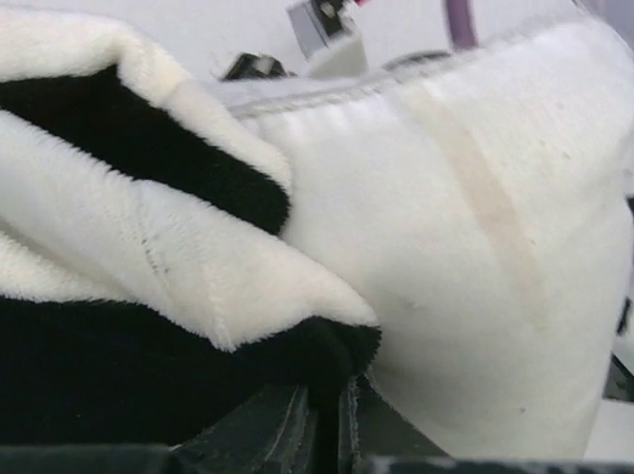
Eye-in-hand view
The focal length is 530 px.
finger-to-plain off-white fabric pillow seen at column 458, row 154 gap: 7.2cm.
